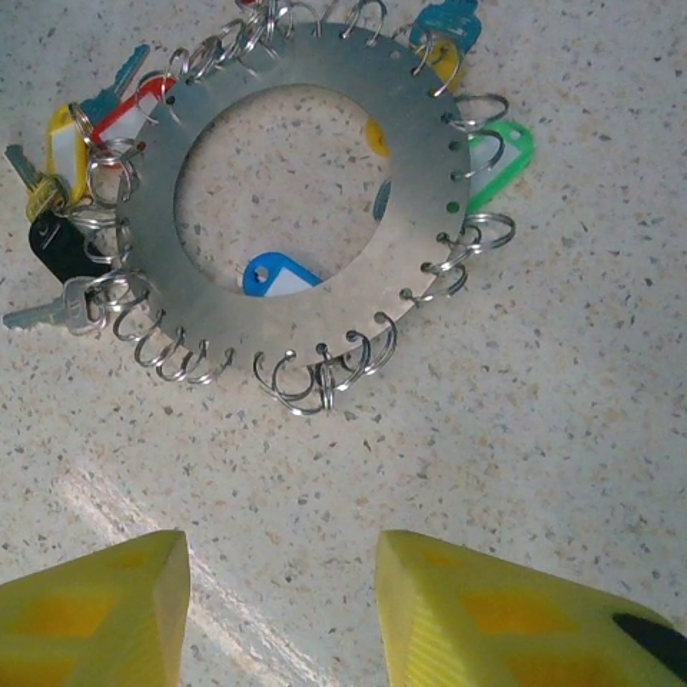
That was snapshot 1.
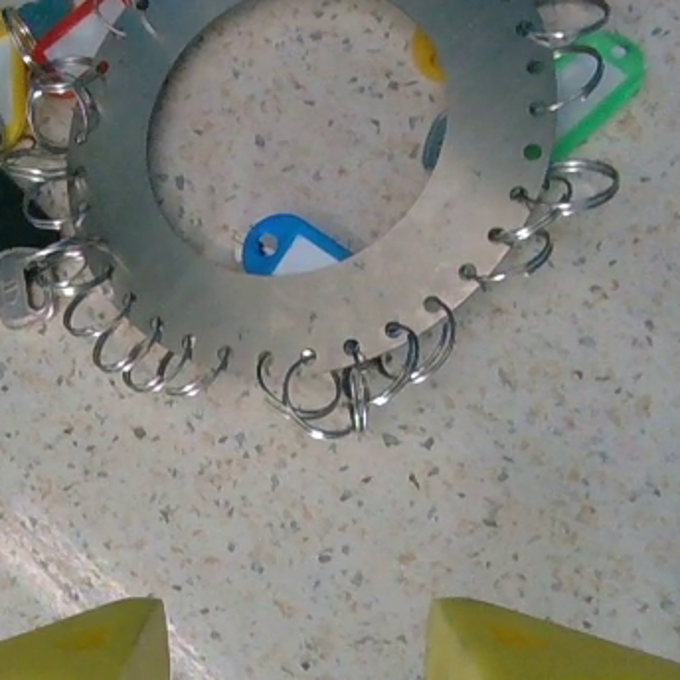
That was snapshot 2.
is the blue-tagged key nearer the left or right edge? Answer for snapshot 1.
left

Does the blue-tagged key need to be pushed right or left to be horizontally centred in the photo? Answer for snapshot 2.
right

